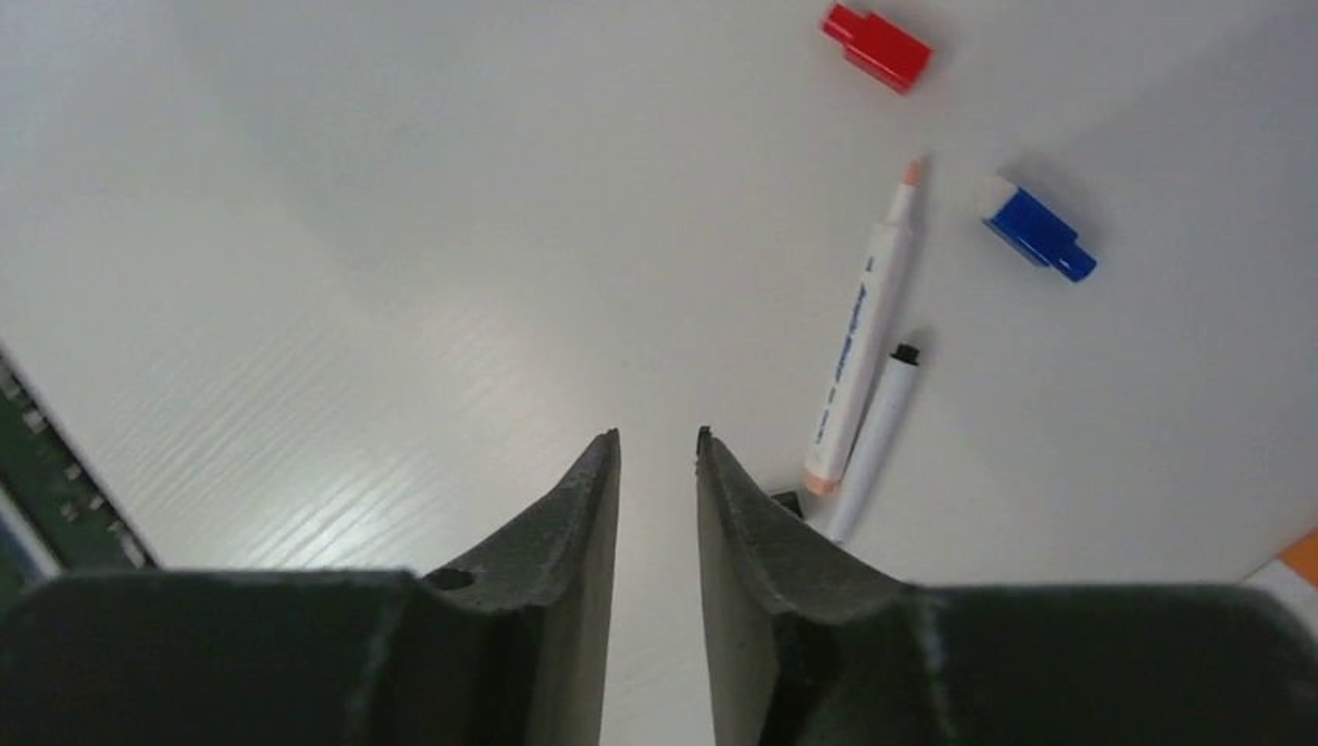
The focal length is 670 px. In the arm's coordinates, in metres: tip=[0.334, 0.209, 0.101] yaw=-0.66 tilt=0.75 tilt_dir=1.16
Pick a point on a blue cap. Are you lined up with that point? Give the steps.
Blue cap: pixel (1031, 229)
Where the gripper would land if lowered straight down: (715, 376)
Offset right in the image ≈ 0.096 m
Offset up in the image ≈ 0.051 m
Image right, in the arm's axes = (cos(yaw), sin(yaw)) = (cos(-0.66), sin(-0.66)) = (0.790, -0.613)
Image up, in the arm's axes = (-sin(yaw), cos(yaw)) = (0.613, 0.790)
Move = offset right * image right + offset up * image up = 0.096 * (0.790, -0.613) + 0.051 * (0.613, 0.790) = (0.107, -0.019) m
New position = tip + move = (0.334, 0.209) + (0.107, -0.019) = (0.441, 0.190) m
Distance to move = sqrt(0.107^2 + (-0.019)^2) = 0.109 m
Lined up (within 0.02 m)? 0.109 >= 0.02, so no
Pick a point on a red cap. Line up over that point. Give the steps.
Red cap: pixel (885, 50)
Where the gripper would land if lowered straight down: (715, 376)
Offset right in the image ≈ 0.051 m
Offset up in the image ≈ 0.104 m
Image right, in the arm's axes = (cos(yaw), sin(yaw)) = (cos(-0.66), sin(-0.66)) = (0.790, -0.613)
Image up, in the arm's axes = (-sin(yaw), cos(yaw)) = (0.613, 0.790)
Move = offset right * image right + offset up * image up = 0.051 * (0.790, -0.613) + 0.104 * (0.613, 0.790) = (0.104, 0.051) m
New position = tip + move = (0.334, 0.209) + (0.104, 0.051) = (0.438, 0.260) m
Distance to move = sqrt(0.104^2 + 0.051^2) = 0.116 m
Lined up already (within 0.02 m)? 0.116 >= 0.02, so no
